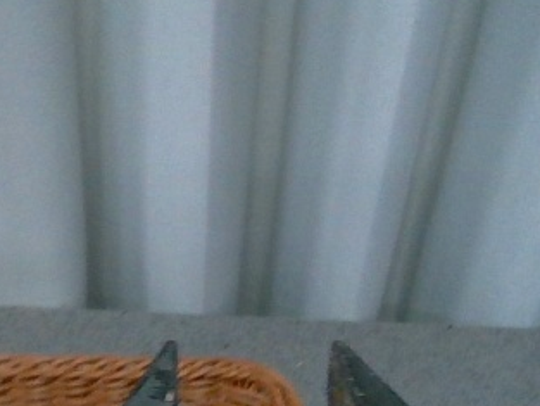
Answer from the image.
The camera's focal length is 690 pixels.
Q: What's the distance from my viewpoint to point x=116, y=393? Roughly is fine.
A: About 0.36 m.
Q: What's the range from the camera to point x=404, y=294? Roughly is fine.
A: About 0.56 m.
Q: Depth reading at point x=433, y=16? Roughly is fine.
A: About 0.42 m.
